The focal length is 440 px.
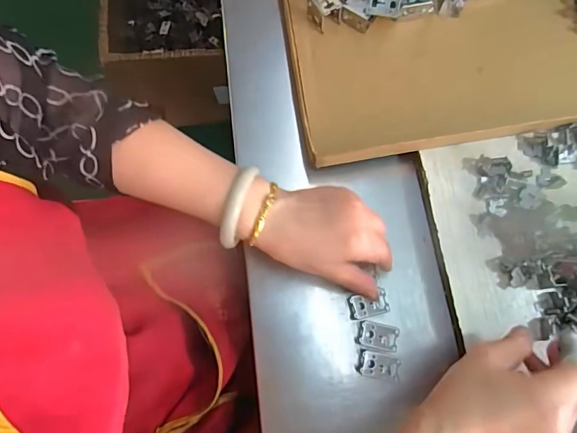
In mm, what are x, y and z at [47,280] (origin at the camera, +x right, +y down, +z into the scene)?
(-122, 33, 226)

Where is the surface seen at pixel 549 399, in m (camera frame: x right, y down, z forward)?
(0.174, 0.122, 0.296)

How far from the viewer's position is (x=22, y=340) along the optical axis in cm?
20.4

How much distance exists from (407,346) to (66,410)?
30.8cm

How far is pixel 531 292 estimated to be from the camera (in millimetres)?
397

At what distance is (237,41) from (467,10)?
2.529ft

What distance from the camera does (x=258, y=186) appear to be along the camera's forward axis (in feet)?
1.192

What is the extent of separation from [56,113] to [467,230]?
0.369 m

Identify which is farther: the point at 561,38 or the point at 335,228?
the point at 561,38

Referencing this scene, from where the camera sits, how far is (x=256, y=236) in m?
0.358

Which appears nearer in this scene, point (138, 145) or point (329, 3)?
point (138, 145)

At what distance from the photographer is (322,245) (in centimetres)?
35.1

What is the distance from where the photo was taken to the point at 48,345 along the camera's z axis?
0.214 m

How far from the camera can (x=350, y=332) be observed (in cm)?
43.2

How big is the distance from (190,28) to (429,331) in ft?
3.038

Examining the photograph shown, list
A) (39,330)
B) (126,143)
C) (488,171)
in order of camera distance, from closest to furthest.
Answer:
1. (39,330)
2. (126,143)
3. (488,171)

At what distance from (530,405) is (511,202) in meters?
0.198

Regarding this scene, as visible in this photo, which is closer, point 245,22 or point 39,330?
point 39,330

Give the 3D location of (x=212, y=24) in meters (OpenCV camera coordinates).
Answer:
(-0.184, -0.465, 1.080)

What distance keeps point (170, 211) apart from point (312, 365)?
21.5 cm

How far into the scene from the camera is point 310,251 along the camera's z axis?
0.357 m

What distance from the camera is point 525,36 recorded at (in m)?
0.470

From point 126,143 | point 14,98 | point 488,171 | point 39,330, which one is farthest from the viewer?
point 488,171
